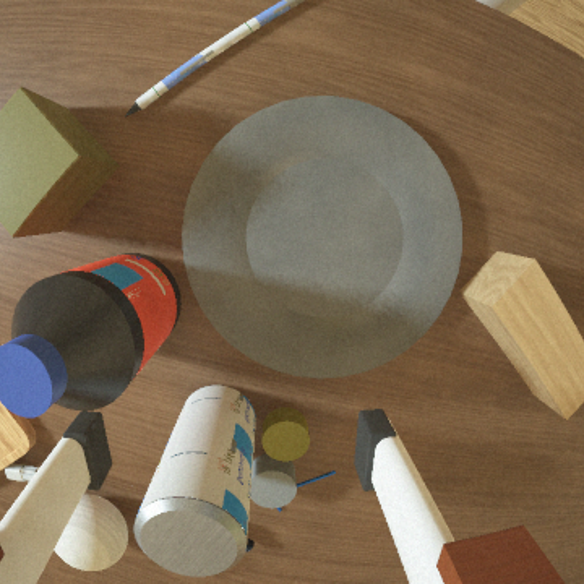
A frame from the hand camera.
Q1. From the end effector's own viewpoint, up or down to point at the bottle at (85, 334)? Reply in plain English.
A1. To be aimed dead at the bottle at (85, 334), I should move in my camera view up.

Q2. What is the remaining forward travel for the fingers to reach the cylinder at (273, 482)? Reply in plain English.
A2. In the gripper's forward direction, the gap from the tips to the cylinder at (273, 482) measures 13.0 cm.

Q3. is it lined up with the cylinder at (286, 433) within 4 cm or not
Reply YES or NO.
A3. NO

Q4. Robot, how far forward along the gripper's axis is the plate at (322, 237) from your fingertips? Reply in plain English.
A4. The forward distance from the fingertips along the tool axis to the plate at (322, 237) is 15.5 cm.

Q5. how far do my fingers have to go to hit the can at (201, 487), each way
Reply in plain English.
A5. Along the gripper's own axes, the can at (201, 487) is offset from the fingertips by 1.6 cm left, 4.9 cm down and 3.7 cm forward.

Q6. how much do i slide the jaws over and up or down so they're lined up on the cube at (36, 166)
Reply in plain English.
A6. Centering the claw on the cube at (36, 166) means moving it 11.4 cm left and 9.7 cm up.

